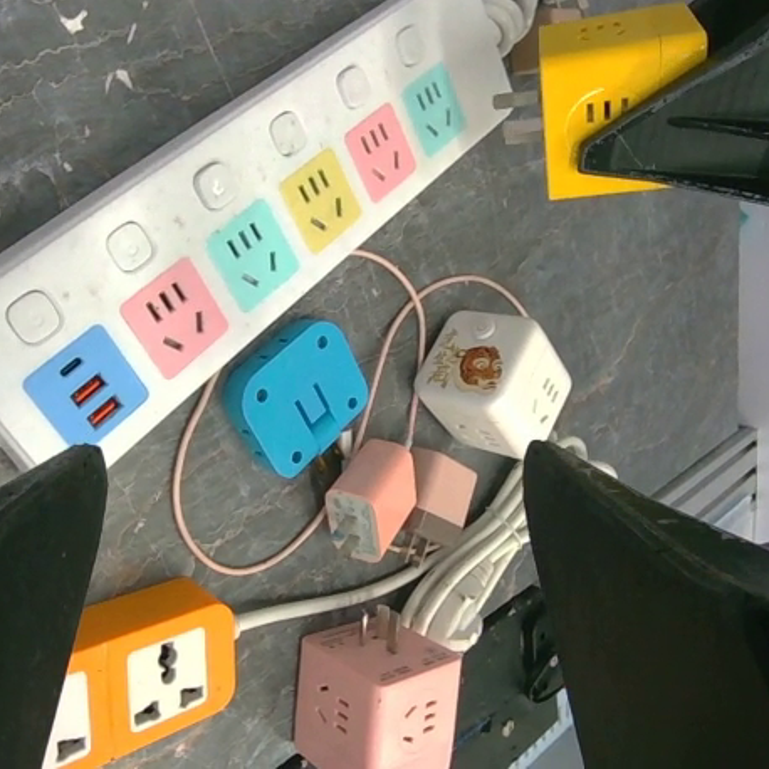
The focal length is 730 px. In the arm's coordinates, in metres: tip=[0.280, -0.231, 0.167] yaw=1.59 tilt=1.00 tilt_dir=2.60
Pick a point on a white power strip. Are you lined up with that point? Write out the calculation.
White power strip: at (74, 340)
Going straight down, the gripper lands at: (76, 397)
Error right in the picture ≈ -0.001 m
Error up in the picture ≈ 0.019 m
Picture right, in the arm's axes = (cos(yaw), sin(yaw)) = (cos(1.59), sin(1.59)) = (-0.019, 1.000)
Picture up, in the arm's axes = (-sin(yaw), cos(yaw)) = (-1.000, -0.019)
Move = error right × picture right + error up × picture up = -0.001 × (-0.019, 1.000) + 0.019 × (-1.000, -0.019) = (-0.019, -0.001) m
New position = tip + move = (0.280, -0.231) + (-0.019, -0.001) = (0.261, -0.232) m
Distance to move = √((-0.019)² + (-0.001)²) = 0.019 m
Lined up (within 0.02 m)? 0.019 < 0.02, so yes
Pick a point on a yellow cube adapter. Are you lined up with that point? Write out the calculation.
Yellow cube adapter: at (613, 56)
Going straight down, the gripper lands at: (76, 397)
Error right in the picture ≈ 0.169 m
Error up in the picture ≈ 0.122 m
Picture right, in the arm's axes = (cos(yaw), sin(yaw)) = (cos(1.59), sin(1.59)) = (-0.019, 1.000)
Picture up, in the arm's axes = (-sin(yaw), cos(yaw)) = (-1.000, -0.019)
Move = error right × picture right + error up × picture up = 0.169 × (-0.019, 1.000) + 0.122 × (-1.000, -0.019) = (-0.125, 0.167) m
New position = tip + move = (0.280, -0.231) + (-0.125, 0.167) = (0.155, -0.064) m
Distance to move = √((-0.125)² + 0.167²) = 0.209 m
Lined up (within 0.02 m)? 0.209 ≥ 0.02, so no
